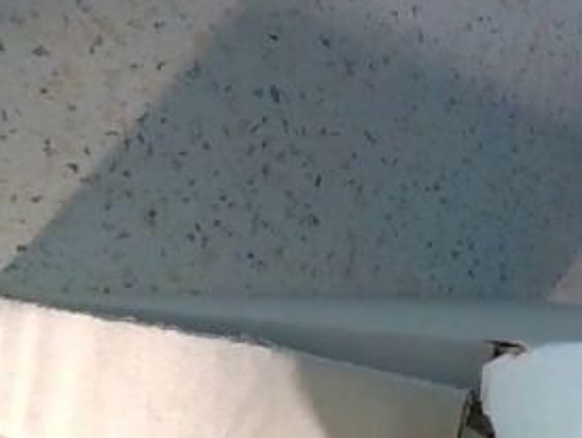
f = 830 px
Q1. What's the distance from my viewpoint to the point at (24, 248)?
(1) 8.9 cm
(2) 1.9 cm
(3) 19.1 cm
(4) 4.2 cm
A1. 3

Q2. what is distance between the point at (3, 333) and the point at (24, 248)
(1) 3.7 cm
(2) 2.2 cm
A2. 2

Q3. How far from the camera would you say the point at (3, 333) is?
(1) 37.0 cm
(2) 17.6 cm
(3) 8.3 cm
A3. 2

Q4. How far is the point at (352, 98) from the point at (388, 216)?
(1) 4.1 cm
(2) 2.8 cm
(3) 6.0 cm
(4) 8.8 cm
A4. 1

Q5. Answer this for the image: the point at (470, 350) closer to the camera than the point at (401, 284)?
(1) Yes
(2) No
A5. 1

